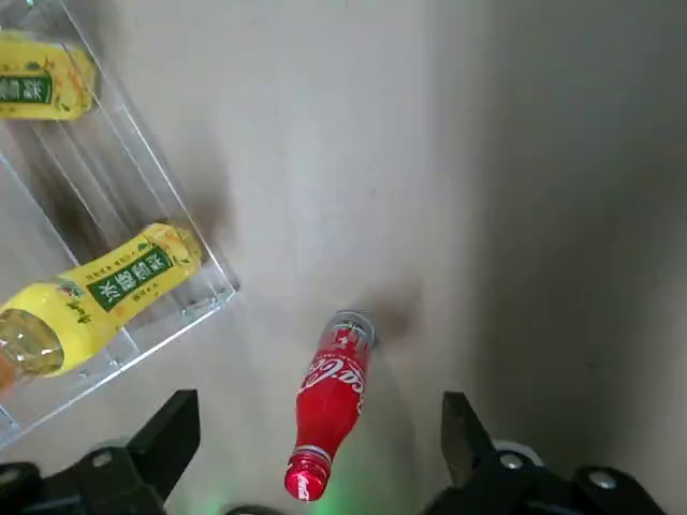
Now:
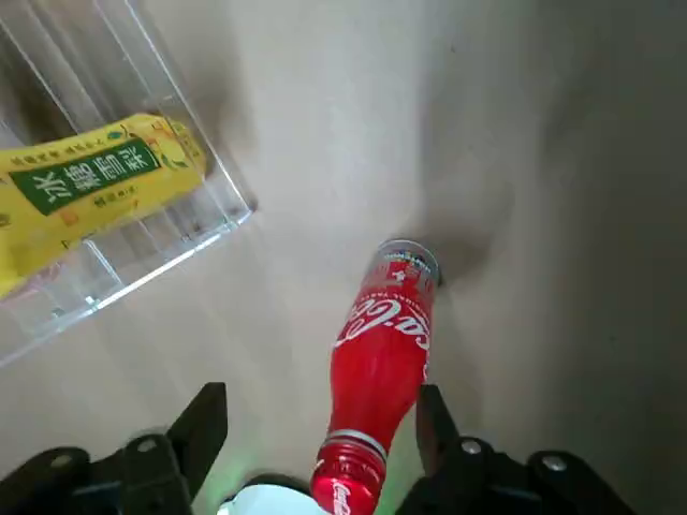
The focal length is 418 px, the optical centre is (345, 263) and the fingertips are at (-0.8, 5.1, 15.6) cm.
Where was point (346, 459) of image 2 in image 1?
[306, 462]
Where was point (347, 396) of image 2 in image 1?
[307, 424]
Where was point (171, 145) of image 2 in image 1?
[179, 248]
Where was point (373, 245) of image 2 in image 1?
[326, 315]
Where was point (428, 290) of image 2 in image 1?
[364, 350]
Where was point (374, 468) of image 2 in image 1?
[323, 467]
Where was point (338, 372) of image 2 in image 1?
[301, 409]
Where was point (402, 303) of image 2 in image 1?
[344, 360]
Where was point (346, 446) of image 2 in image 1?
[306, 455]
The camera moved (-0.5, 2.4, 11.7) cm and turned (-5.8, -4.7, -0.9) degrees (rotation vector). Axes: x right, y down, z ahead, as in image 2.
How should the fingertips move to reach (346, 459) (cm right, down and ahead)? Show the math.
In image 1: (306, 462)
Lens distortion: small
Without the rotation = (306, 462) rotated by (5.8, 4.7, 0.9) degrees = (339, 411)
Disparity in y = 411 − 459 = -48 px
Pixels from centre = 411 − 263 = 148 px
Depth = (focal length × move down − pixels from centre × move ahead) / disparity = (418 × 2.4 − 148 × 11.7) / (-48) = (1003.2 − 1731.6) / (-48) = -728.4 / (-48) = 15.2 cm
Right of the camera = (x − centre x) × depth / focal length = (346 − 345) × 15.2 / 418 = 0.0 cm
Down from the camera = (y − centre y) × depth / focal length = (459 − 263) × 15.2 / 418 = 7.1 cm
Offset = (right, down, depth) − fingertips = (0.0, 7.1, 15.2) − (-0.8, 5.1, 15.6) = (0.8, 2.0, -0.4) cm
Would the fingertips close on that exact spot? no
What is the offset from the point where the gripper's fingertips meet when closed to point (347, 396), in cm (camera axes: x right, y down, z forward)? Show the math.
In image 1: (307, 424)
Lens distortion: small, but the shift is too small to rely on once the turn is undone
Depth ≈ 19.4 cm
Right of the camera = (x − centre x) × depth / focal length = (347 − 345) × 19.4 / 418 = 0.1 cm
Down from the camera = (y − centre y) × depth / focal length = (396 − 263) × 19.4 / 418 = 6.2 cm
Offset = (right, down, depth) − fingertips = (0.1, 6.2, 19.4) − (-0.8, 5.1, 15.6) = (0.9, 1.1, 3.8) cm
Would the fingertips close on that exact spot? no
